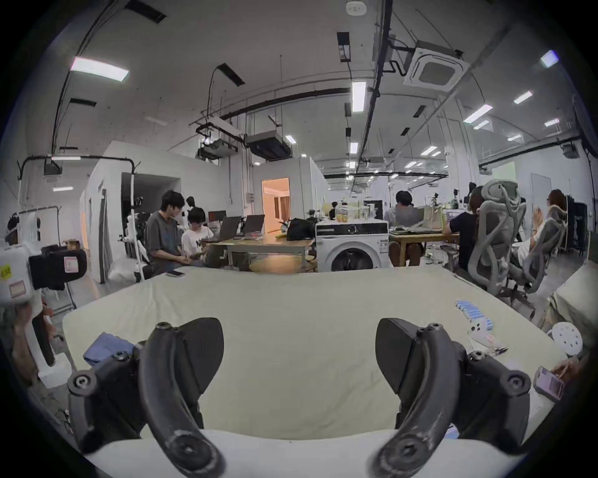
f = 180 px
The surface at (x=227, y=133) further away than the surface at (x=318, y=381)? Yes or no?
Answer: Yes
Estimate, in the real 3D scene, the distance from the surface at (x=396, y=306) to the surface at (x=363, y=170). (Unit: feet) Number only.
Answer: 24.1
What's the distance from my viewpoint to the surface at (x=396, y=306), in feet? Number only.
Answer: 1.9
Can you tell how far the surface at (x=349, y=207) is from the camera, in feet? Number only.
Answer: 4.9
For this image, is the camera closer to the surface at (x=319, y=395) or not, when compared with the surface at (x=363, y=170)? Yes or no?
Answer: Yes
